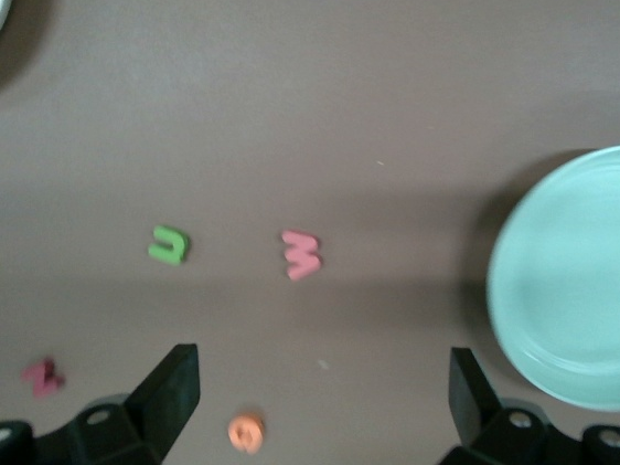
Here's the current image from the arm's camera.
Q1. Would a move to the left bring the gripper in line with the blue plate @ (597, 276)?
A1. no

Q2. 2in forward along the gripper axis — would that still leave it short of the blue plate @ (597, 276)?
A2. yes

